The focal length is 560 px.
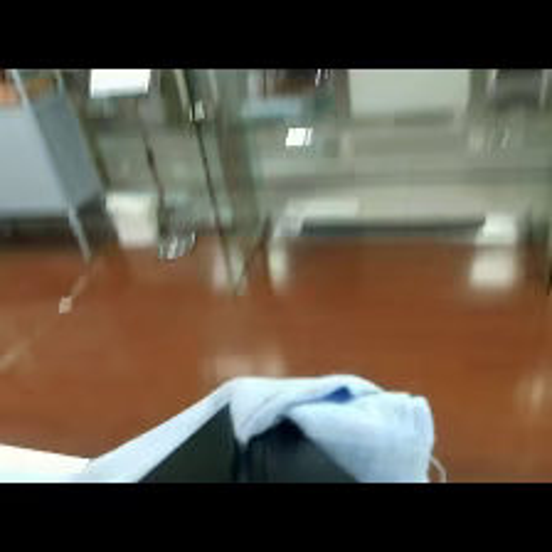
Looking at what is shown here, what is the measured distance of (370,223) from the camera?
3406mm

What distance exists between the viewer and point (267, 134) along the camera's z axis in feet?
10.489

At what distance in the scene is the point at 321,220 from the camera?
3.468 m
